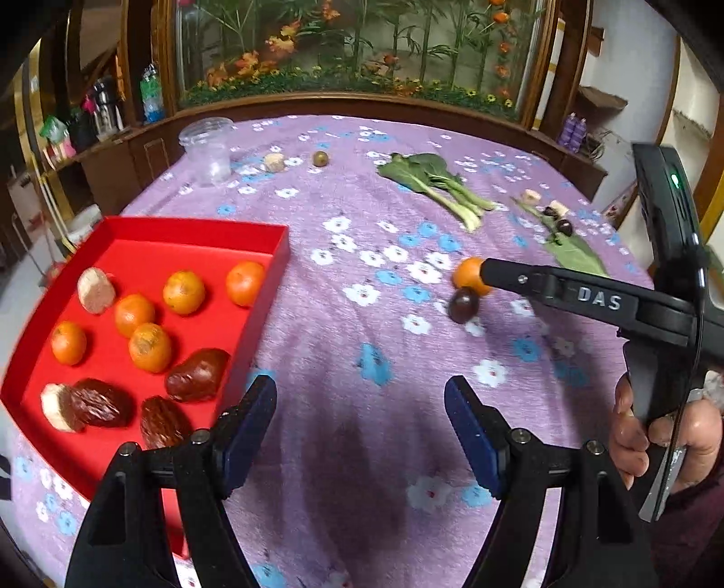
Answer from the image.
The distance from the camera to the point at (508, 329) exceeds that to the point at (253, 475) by 0.081 m.
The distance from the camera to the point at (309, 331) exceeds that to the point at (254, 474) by 0.065 m.
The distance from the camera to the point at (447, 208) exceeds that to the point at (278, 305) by 0.106 m.
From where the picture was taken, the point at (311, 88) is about 0.958 m away.
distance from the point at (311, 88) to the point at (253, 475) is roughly 1.363 m
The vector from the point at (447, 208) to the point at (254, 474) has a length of 0.322 m.
